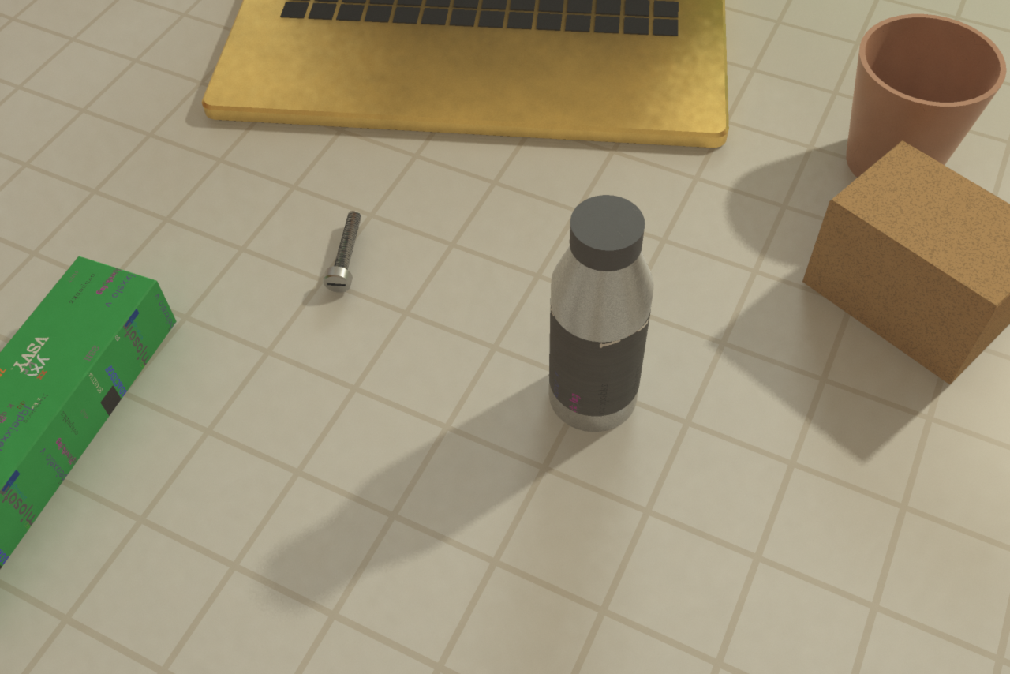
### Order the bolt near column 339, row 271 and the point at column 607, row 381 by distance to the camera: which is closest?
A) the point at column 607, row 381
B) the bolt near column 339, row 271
A

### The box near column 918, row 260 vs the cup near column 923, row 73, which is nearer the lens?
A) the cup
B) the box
B

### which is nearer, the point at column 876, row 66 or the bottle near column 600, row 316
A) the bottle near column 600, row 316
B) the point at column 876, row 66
A

